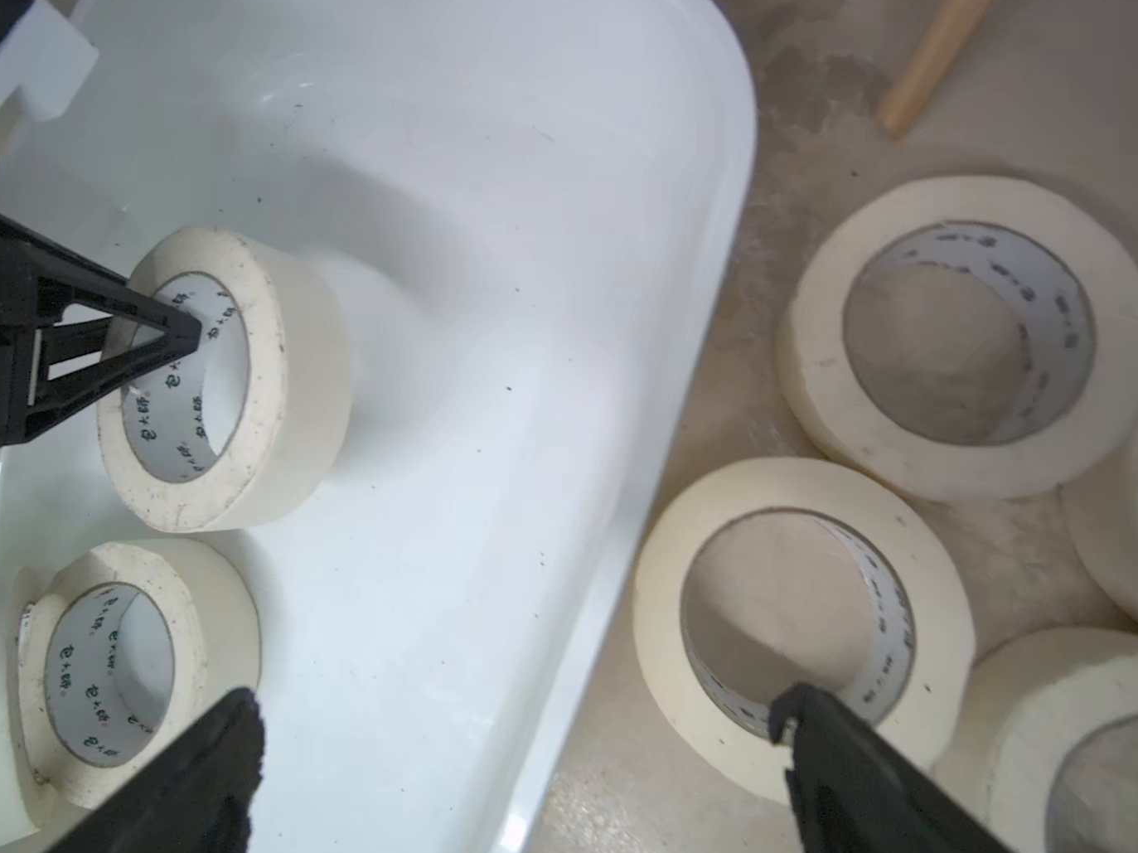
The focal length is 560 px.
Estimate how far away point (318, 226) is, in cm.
32.8
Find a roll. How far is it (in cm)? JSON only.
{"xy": [996, 229], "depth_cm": 21.3}
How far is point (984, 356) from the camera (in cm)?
23.8
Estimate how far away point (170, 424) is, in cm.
24.5
